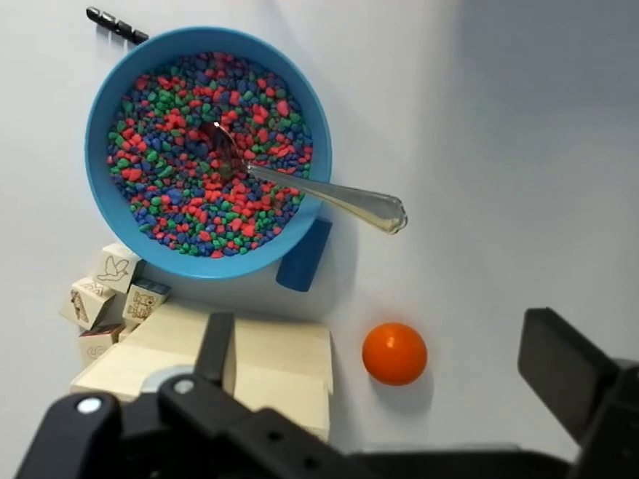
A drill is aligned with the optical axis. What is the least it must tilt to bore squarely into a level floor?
9°
